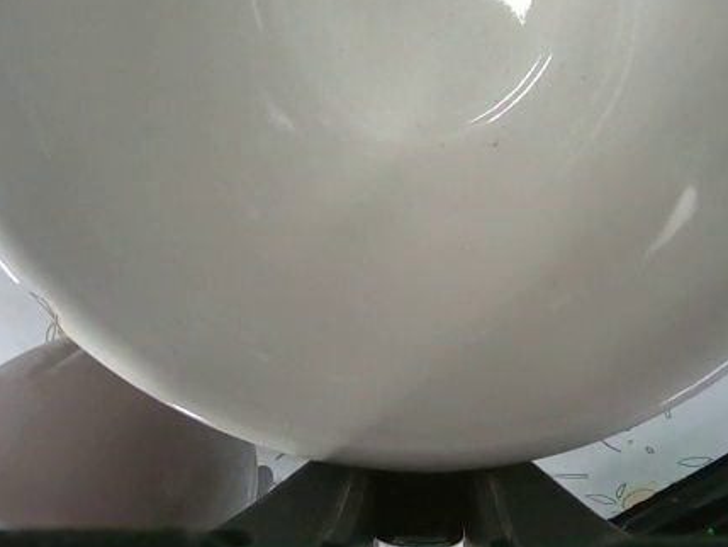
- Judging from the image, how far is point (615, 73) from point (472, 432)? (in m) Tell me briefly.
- About 0.071 metres.
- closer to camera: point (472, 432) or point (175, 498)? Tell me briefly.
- Point (472, 432), I think.
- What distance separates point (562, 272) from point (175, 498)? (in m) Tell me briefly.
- Around 0.094 metres.
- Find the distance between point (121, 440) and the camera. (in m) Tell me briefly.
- Depth: 0.145 metres.
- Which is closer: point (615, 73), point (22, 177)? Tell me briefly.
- Looks like point (22, 177).
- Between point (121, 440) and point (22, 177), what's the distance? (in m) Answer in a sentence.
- They're about 0.068 metres apart.
